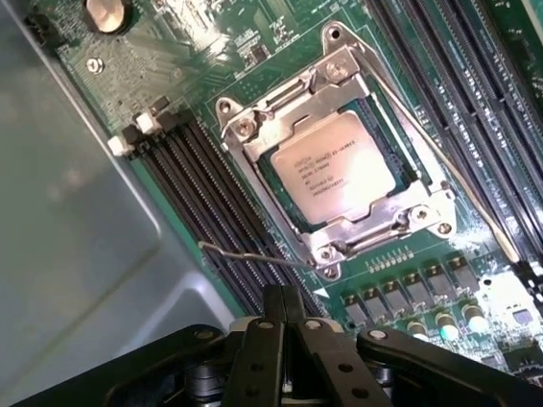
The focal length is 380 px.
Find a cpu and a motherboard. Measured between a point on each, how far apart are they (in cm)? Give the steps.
Cpu: at (330, 174), depth ≈ 16.2 cm
Motherboard: at (184, 5), depth ≈ 16.4 cm
Offset in the image plane ≈ 9.7 cm
Depth offset = 16.4 - 16.2 = 0.2 cm
Straight-line distance = sqrt(offset in the image plane^2 + depth offset^2) = sqrt(9.7^2 + 0.2^2) = 9.7 cm
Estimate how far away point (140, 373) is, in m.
0.08
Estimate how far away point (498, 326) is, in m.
0.17
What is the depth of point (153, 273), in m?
0.18
